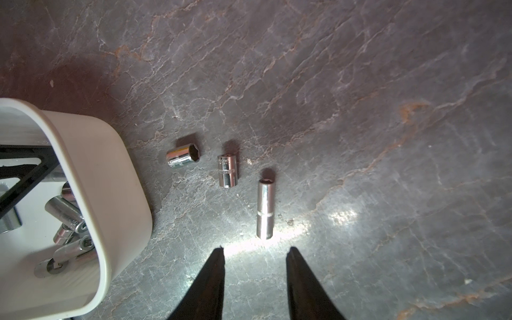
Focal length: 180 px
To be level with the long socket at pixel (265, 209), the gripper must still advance 6 cm.
